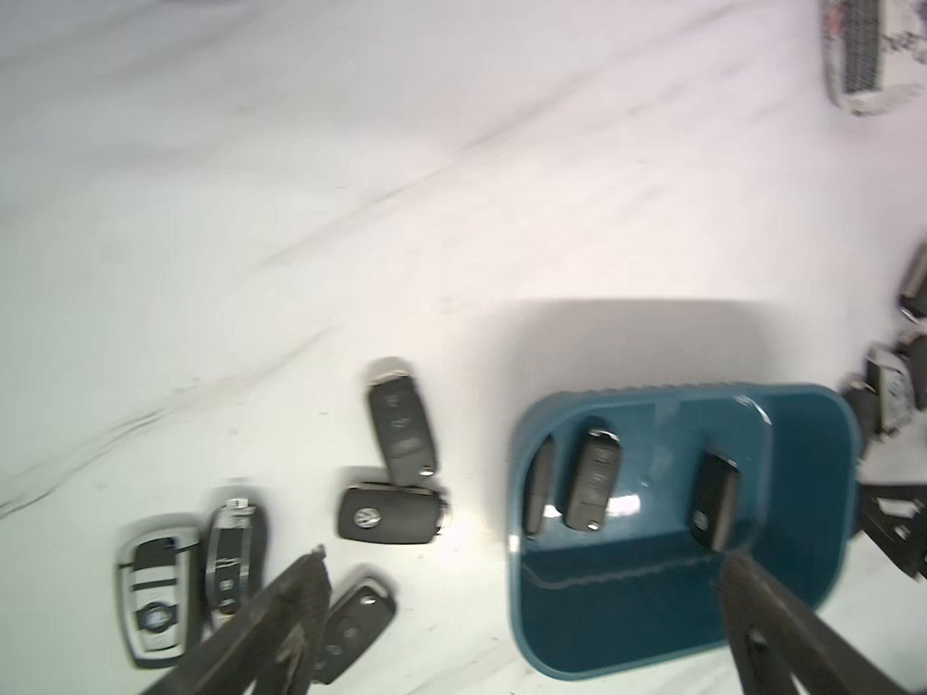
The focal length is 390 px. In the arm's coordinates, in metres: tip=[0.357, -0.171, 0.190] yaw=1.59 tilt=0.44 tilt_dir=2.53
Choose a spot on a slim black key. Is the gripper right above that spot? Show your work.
Slim black key: at (399, 416)
Spot straight below the gripper: (441, 397)
Offset right in the picture ≈ -0.027 m
Offset up in the picture ≈ -0.006 m
Picture right, in the arm's axes = (cos(yaw), sin(yaw)) = (cos(1.59), sin(1.59)) = (-0.019, 1.000)
Picture up, in the arm's axes = (-sin(yaw), cos(yaw)) = (-1.000, -0.019)
Move = offset right × picture right + offset up × picture up = -0.027 × (-0.019, 1.000) + (-0.006) × (-1.000, -0.019) = (0.007, -0.027) m
Goal = tip + move = (0.357, -0.171) + (0.007, -0.027) = (0.364, -0.198) m
Distance to move = √(0.007² + (-0.027)²) = 0.028 m
Lined up (within 0.02 m)? 0.028 ≥ 0.02, so no
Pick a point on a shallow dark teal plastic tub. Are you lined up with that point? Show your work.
Shallow dark teal plastic tub: at (611, 595)
Spot straight below the gripper: (441, 397)
Offset right in the picture ≈ 0.114 m
Offset up in the picture ≈ -0.137 m
Picture right, in the arm's axes = (cos(yaw), sin(yaw)) = (cos(1.59), sin(1.59)) = (-0.019, 1.000)
Picture up, in the arm's axes = (-sin(yaw), cos(yaw)) = (-1.000, -0.019)
Move = offset right × picture right + offset up × picture up = 0.114 × (-0.019, 1.000) + (-0.137) × (-1.000, -0.019) = (0.135, 0.117) m
Goal = tip + move = (0.357, -0.171) + (0.135, 0.117) = (0.492, -0.054) m
Distance to move = √(0.135² + 0.117²) = 0.179 m
Lined up (within 0.02 m)? 0.179 ≥ 0.02, so no
